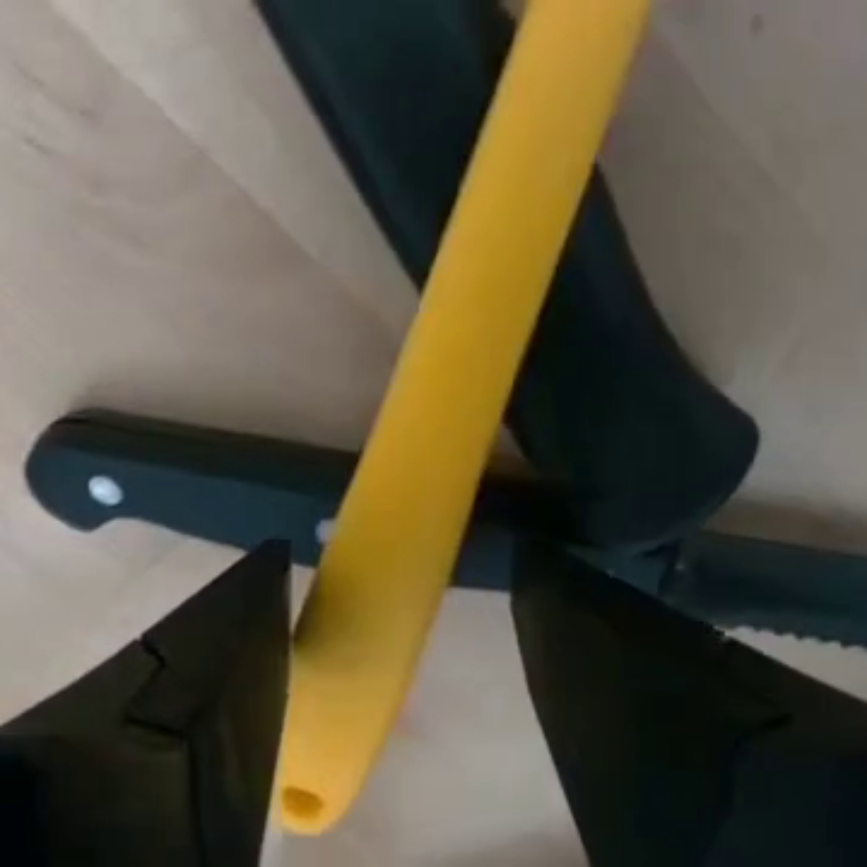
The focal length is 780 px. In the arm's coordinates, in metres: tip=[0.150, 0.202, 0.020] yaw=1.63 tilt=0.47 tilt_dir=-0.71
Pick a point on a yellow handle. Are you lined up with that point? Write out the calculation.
Yellow handle: at (453, 362)
Where the gripper would land: (398, 571)
Gap right in the image ≈ 0.004 m
Gap up in the image ≈ 0.040 m
Image right, in the arm's axes = (cos(yaw), sin(yaw)) = (cos(1.63), sin(1.63)) = (-0.059, 0.998)
Image up, in the arm's axes = (-sin(yaw), cos(yaw)) = (-0.998, -0.059)
Move = gap right * image right + gap up * image up = 0.004 * (-0.059, 0.998) + 0.040 * (-0.998, -0.059) = (-0.040, 0.002) m
Goal = tip + move = (0.150, 0.202) + (-0.040, 0.002) = (0.110, 0.204) m
Length of the move = sqrt((-0.040)^2 + 0.002^2) = 0.040 m
Lined up (within 0.02 m)? 0.040 >= 0.02, so no
